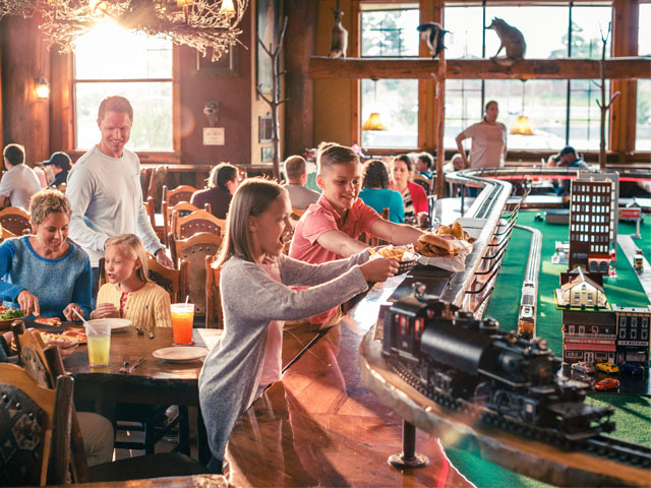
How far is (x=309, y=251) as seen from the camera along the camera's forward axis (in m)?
3.15

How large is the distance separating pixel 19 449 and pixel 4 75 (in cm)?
1139

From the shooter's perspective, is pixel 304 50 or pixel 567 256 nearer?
pixel 567 256

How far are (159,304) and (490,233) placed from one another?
1.61 meters

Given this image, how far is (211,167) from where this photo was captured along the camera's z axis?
1234 centimetres

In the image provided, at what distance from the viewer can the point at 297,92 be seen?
14469mm

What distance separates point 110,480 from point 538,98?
51.8 ft

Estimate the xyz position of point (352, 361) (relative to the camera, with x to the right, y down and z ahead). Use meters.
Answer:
(0.09, 0.38, 2.61)

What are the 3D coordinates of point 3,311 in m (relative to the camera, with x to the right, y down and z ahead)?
(-1.30, 0.27, 3.28)

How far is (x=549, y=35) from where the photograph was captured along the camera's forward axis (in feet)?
53.9

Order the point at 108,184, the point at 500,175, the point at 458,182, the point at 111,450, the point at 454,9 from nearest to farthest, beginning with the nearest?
the point at 111,450 < the point at 108,184 < the point at 458,182 < the point at 500,175 < the point at 454,9

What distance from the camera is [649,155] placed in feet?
51.2

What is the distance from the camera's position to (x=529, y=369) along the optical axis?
135 centimetres

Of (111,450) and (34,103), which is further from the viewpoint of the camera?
(34,103)

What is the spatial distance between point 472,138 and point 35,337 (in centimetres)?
1042

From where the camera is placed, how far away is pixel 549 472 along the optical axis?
49.6 inches

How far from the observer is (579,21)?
1623cm

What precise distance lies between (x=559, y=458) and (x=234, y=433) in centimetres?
97

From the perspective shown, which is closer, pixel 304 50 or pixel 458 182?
pixel 458 182

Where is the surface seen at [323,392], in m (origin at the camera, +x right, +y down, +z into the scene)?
(0.00, 0.43, 2.31)

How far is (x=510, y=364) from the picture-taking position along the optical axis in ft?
4.48

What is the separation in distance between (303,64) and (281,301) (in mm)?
12782

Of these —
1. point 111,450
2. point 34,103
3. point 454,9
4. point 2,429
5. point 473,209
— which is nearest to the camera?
point 2,429
